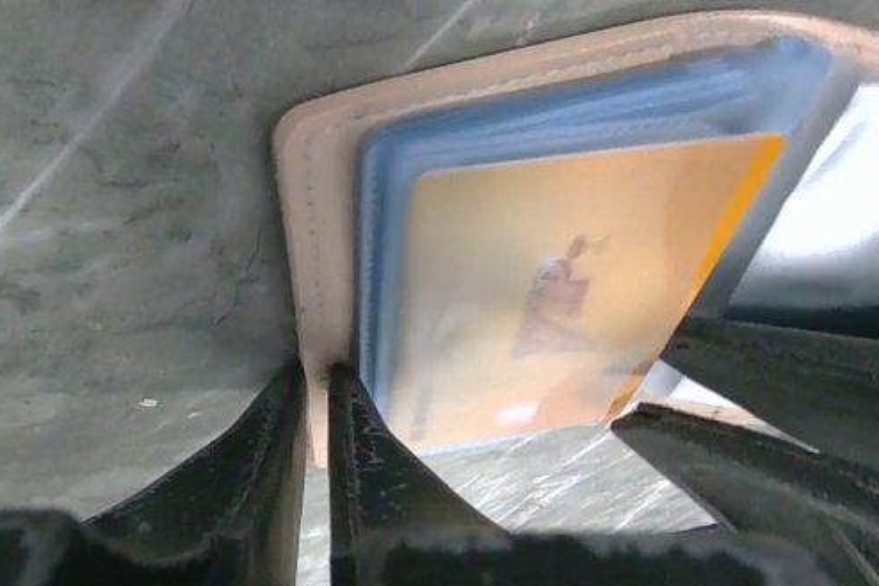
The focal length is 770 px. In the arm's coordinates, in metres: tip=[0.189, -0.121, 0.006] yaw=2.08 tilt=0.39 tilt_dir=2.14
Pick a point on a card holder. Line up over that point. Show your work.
Card holder: at (314, 232)
Spot straight below the gripper: (313, 370)
Gap right in the image ~ 0.001 m
Gap up in the image ~ 0.041 m
Image right, in the arm's axes = (cos(yaw), sin(yaw)) = (cos(2.08), sin(2.08)) = (-0.487, 0.873)
Image up, in the arm's axes = (-sin(yaw), cos(yaw)) = (-0.873, -0.487)
Move = gap right * image right + gap up * image up = 0.001 * (-0.487, 0.873) + 0.041 * (-0.873, -0.487) = (-0.036, -0.019) m
Goal = tip + move = (0.189, -0.121) + (-0.036, -0.019) = (0.153, -0.140) m
Distance to move = sqrt((-0.036)**2 + (-0.019)**2) = 0.041 m
Lined up to begin with (within 0.02 m)? 0.041 >= 0.02, so no
